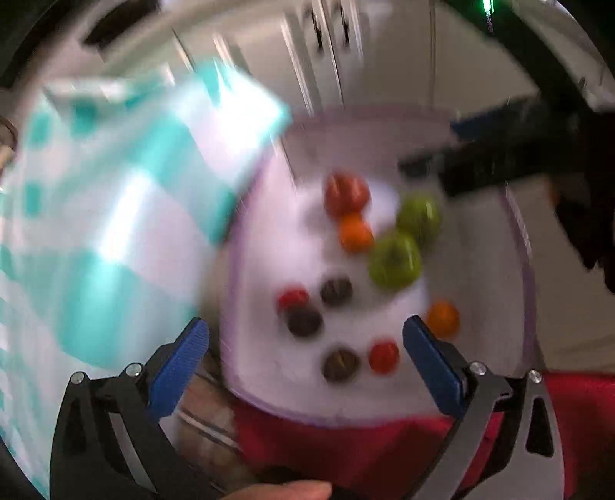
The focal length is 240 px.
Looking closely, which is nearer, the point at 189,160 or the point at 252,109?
the point at 189,160

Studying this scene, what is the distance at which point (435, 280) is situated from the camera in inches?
9.52

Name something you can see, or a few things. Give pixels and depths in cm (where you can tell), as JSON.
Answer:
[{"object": "teal-and-white checked box", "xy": [115, 215], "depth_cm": 10.1}, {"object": "red apple", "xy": [346, 194], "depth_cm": 25.3}, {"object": "red cloth", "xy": [365, 450]}]

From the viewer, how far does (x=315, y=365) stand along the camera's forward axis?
0.232 meters

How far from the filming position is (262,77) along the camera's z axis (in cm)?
40.5

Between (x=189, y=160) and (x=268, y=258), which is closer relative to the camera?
(x=189, y=160)

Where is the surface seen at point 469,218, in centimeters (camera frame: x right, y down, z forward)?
(19.7, -4.3, 23.7)

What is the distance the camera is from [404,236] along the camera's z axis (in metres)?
0.225

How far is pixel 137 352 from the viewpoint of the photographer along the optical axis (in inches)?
4.04

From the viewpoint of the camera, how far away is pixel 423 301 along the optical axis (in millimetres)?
235

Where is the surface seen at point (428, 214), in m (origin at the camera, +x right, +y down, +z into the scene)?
(0.127, -0.040, 0.222)

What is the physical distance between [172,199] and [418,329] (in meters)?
0.165

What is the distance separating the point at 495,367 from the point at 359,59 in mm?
602

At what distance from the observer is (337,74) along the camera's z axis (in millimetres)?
426

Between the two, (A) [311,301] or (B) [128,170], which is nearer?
(B) [128,170]

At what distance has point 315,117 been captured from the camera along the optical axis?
249 mm

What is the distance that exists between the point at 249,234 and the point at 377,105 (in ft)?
0.677

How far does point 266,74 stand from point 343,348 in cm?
52.8
